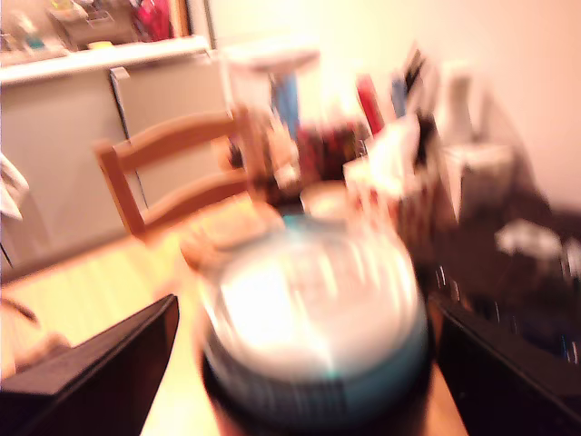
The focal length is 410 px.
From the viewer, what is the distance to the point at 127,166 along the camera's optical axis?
76.7 centimetres

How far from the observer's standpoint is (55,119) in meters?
1.691

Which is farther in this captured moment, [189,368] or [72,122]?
[72,122]

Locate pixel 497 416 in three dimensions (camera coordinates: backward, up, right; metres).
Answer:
(-0.096, -0.046, 0.047)

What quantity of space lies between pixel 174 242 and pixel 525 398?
72.9cm

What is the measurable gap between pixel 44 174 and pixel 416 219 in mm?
1695

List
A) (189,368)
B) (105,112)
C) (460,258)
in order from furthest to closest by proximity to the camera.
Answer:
1. (105,112)
2. (189,368)
3. (460,258)

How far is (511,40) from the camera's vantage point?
0.563 m

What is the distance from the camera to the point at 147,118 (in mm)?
1830

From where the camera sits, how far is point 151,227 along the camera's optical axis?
2.638 ft

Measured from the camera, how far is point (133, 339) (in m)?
0.101

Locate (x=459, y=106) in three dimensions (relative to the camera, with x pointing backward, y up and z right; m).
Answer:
(-0.616, 0.169, 0.243)

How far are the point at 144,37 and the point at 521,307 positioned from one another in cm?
184.0

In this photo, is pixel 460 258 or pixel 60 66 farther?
pixel 60 66

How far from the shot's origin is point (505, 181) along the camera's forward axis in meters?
0.614

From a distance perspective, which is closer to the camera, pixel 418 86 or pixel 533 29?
pixel 533 29

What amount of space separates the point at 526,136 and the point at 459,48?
169 mm

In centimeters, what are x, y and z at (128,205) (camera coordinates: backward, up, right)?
(-77.1, 2.7, -31.5)

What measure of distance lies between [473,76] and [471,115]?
0.060 m

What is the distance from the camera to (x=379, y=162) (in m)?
0.646

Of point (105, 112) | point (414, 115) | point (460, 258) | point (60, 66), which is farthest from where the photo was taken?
point (105, 112)

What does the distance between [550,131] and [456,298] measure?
0.997ft

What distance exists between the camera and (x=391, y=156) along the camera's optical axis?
626 millimetres
